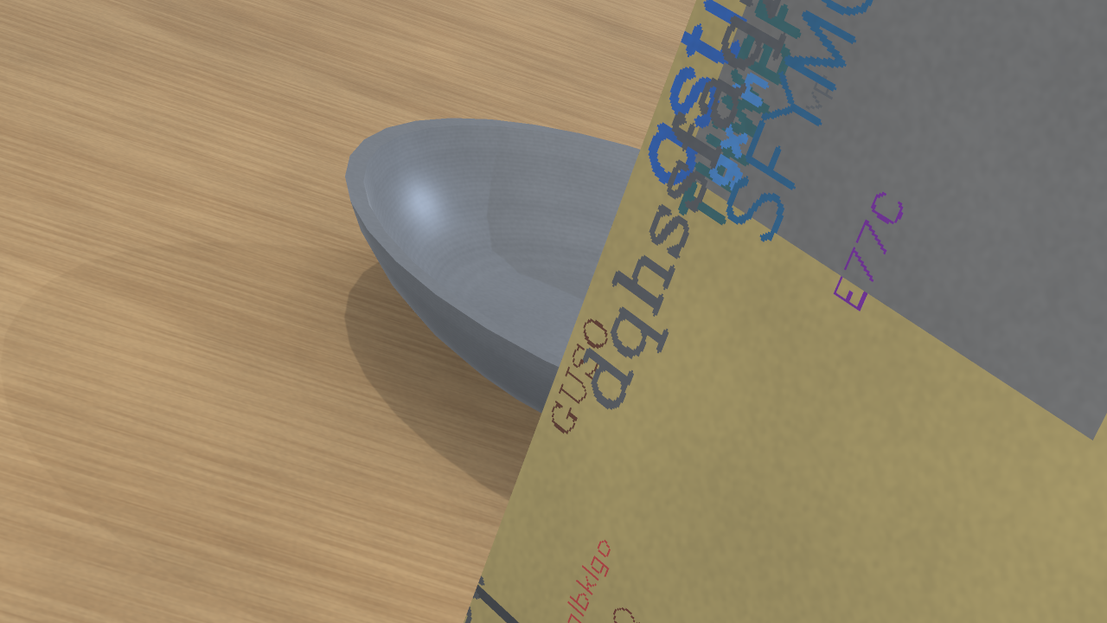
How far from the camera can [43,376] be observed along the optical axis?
24.6 centimetres

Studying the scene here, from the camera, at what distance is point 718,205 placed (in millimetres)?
135

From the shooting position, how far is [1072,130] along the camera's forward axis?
11.5 cm

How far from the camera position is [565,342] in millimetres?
303

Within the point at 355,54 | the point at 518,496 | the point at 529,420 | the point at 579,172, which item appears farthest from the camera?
the point at 355,54

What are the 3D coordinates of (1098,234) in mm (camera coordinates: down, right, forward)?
(-5, 34, 114)

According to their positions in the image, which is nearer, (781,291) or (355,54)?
(781,291)

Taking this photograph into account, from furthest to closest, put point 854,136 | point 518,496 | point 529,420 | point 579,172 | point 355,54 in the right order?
point 355,54 > point 579,172 > point 529,420 > point 518,496 > point 854,136

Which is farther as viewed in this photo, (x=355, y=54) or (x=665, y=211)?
(x=355, y=54)

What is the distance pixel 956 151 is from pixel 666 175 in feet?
0.082

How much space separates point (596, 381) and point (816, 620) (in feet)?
0.087

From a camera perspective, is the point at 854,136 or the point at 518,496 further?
the point at 518,496

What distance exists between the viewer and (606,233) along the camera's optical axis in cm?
34.2

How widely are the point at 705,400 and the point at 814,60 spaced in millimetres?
27

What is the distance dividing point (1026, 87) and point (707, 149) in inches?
1.04

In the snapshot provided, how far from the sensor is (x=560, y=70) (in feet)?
1.519

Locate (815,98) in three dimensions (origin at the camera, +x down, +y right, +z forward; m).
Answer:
(-0.015, 0.018, 0.128)

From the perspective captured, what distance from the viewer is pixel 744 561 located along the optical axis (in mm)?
135

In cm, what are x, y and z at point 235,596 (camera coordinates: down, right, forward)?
(3.4, -3.8, 21.6)

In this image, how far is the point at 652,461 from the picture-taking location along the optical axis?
5.55 inches

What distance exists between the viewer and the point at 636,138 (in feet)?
1.417

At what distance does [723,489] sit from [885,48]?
0.035 m
